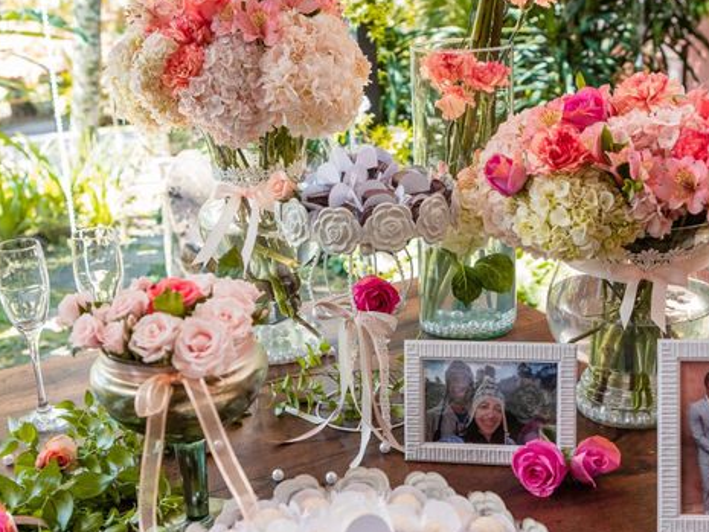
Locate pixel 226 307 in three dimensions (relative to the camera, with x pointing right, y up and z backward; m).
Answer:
(-0.13, -0.04, -1.04)

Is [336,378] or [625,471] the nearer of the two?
[625,471]

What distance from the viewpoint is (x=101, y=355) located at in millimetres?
1099

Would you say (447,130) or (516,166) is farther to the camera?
(447,130)

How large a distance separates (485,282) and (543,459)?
1.23ft

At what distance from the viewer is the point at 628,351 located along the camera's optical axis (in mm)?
1357

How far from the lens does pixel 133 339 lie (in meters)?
1.01

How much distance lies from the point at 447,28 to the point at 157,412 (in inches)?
128

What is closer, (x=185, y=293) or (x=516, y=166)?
(x=185, y=293)

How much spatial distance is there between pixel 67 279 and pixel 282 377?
2.75 m

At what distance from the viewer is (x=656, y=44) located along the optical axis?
4.12 meters

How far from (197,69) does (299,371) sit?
1.69 feet

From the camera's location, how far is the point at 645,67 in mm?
4110

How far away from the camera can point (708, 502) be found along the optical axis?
1.13 m

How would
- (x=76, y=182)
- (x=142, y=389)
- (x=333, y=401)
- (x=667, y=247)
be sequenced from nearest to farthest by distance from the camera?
(x=142, y=389)
(x=667, y=247)
(x=333, y=401)
(x=76, y=182)

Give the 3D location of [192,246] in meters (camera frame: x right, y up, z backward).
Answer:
(-0.50, 0.06, -3.07)

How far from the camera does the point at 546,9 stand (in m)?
4.07

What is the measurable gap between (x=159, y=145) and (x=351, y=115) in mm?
2624

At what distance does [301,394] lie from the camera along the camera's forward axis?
4.99 feet

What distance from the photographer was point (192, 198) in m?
3.26

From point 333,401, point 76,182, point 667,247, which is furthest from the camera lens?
point 76,182

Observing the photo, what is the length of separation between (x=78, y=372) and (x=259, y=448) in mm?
443

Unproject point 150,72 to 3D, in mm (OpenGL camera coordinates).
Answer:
(-289, 274, -1425)
